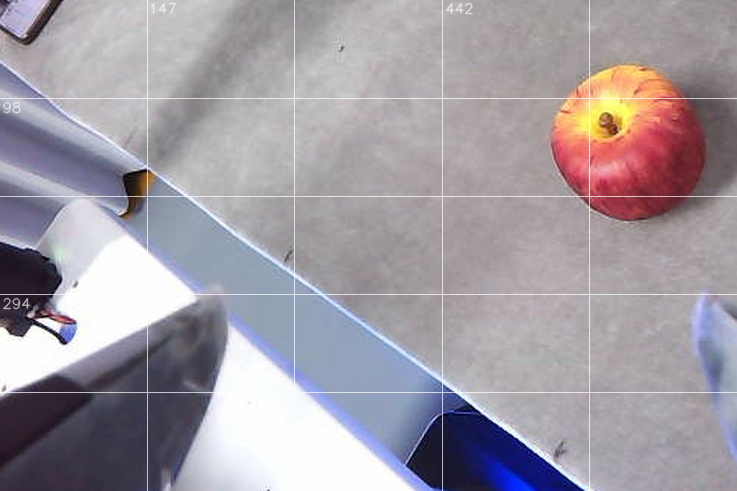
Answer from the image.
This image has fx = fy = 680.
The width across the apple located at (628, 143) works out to 75 mm.
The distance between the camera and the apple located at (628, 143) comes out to 309 mm.
